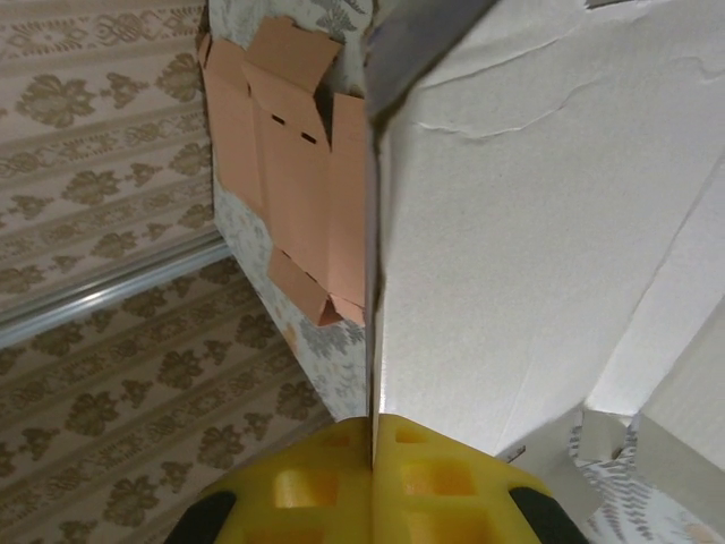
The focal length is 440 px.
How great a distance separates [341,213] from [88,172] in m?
0.384

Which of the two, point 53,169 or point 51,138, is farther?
point 53,169

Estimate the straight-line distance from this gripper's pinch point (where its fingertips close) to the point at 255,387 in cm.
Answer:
69.0

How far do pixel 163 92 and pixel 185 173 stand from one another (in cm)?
15.3

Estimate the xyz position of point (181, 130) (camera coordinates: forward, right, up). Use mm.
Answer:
(576, -241, 184)

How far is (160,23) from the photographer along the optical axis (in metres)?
0.443

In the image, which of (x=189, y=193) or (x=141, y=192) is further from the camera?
(x=189, y=193)

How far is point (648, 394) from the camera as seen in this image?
219 millimetres

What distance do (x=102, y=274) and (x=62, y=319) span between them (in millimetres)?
90

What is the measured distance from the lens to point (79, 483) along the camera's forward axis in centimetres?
61.4

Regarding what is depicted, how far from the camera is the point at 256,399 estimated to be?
0.731 metres

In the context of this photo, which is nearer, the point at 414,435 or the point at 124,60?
the point at 414,435

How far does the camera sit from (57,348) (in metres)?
0.685

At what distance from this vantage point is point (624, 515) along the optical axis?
10.40 inches

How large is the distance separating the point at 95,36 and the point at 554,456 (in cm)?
52.1

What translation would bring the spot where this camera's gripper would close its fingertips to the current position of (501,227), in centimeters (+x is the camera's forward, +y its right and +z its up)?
(4.9, 4.2, 5.0)

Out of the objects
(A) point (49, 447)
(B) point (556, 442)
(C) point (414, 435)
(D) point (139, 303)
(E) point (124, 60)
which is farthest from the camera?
(D) point (139, 303)

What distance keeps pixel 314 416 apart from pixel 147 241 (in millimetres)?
402

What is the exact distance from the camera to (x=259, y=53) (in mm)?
338

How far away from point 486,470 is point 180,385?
732mm

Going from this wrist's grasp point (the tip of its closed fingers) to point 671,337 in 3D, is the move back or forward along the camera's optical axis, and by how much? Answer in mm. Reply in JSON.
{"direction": "forward", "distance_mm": 103}

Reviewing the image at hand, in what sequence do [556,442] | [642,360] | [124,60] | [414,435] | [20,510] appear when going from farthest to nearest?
[20,510]
[124,60]
[556,442]
[642,360]
[414,435]

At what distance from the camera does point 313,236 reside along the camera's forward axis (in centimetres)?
40.4

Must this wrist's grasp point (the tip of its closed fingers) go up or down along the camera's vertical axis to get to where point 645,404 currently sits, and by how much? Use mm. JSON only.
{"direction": "down", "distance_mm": 32}

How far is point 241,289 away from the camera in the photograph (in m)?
0.814

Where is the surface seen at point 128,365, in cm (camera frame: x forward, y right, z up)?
(70.1, -37.9, -15.0)

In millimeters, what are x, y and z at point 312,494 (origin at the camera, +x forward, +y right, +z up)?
(73, -9, -37)
